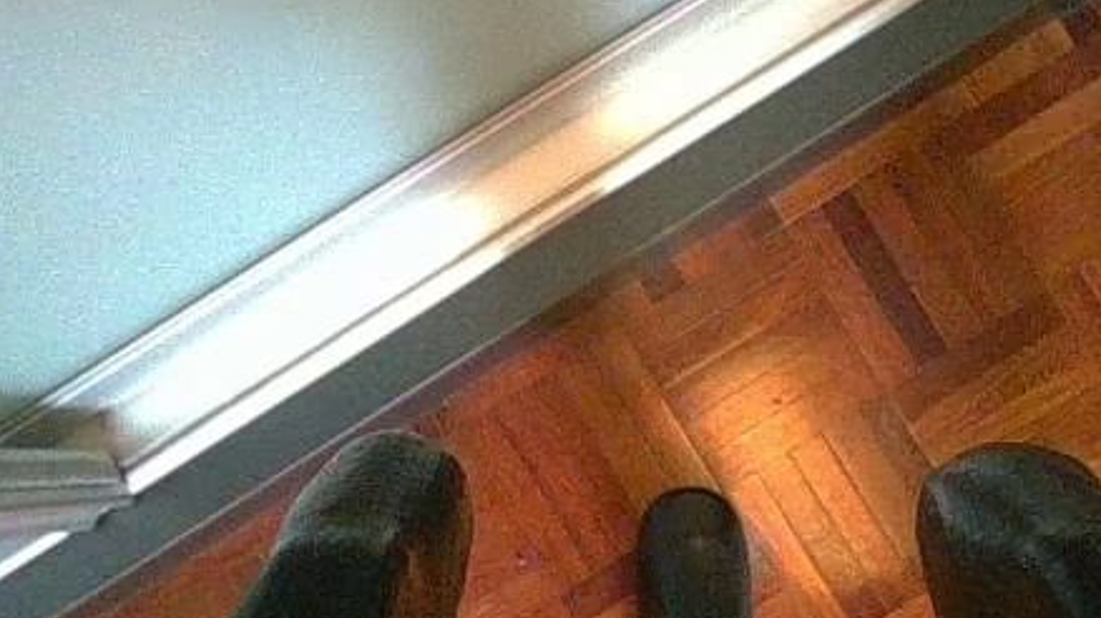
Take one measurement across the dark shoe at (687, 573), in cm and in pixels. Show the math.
Actual size ≈ 6.5 cm
Edges: (642, 576), (747, 571)
Apparent size = sqrt((747 - 642)^2 + (576 - 571)^2) = 105 px
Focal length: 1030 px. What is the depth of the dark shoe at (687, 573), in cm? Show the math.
Distance from the camera = focal length * actual size / apparent size = 1030 * 6.5 / 105 = 63.8 cm
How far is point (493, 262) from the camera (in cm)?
57.2
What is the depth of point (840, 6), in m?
0.56
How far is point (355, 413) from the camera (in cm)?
58.5
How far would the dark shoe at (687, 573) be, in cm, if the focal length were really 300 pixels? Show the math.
Distance from the camera = focal length * actual size / apparent size = 300 * 6.5 / 105 = 18.6 cm
